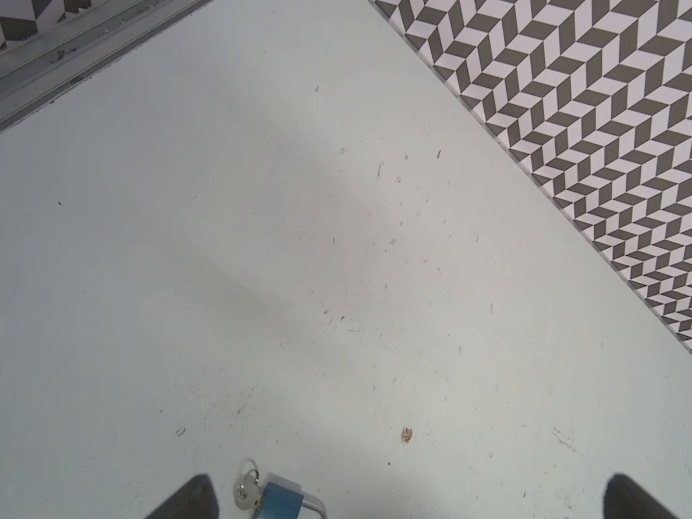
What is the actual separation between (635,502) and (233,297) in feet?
0.84

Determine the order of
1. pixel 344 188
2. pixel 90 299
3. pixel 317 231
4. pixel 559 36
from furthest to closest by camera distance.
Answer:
pixel 559 36 → pixel 344 188 → pixel 317 231 → pixel 90 299

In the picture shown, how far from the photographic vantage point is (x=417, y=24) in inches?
19.29

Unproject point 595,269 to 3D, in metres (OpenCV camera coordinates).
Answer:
(0.365, 0.013, 0.522)

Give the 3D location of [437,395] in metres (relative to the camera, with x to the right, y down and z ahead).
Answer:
(0.084, 0.115, 0.337)

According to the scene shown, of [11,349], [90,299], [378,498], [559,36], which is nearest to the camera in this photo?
[11,349]

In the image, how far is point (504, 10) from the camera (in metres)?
0.43

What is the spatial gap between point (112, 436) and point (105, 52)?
0.28 metres

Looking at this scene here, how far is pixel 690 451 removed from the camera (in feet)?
1.61

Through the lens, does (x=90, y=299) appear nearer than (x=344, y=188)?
Yes

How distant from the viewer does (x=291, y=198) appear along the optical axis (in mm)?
337

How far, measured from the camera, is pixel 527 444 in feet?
1.20

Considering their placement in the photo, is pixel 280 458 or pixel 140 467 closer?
pixel 140 467

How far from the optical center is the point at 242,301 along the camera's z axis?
291 millimetres

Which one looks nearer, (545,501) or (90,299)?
(90,299)

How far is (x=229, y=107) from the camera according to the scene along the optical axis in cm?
33.9

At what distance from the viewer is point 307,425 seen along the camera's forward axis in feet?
0.93

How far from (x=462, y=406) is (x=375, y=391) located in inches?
3.67

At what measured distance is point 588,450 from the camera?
1.312 ft

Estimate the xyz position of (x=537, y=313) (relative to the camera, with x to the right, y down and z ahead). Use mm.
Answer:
(229, 60, 433)

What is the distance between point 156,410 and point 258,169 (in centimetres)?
17.9

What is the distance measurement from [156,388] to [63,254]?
3.56 inches

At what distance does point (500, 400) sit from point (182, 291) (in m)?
0.30
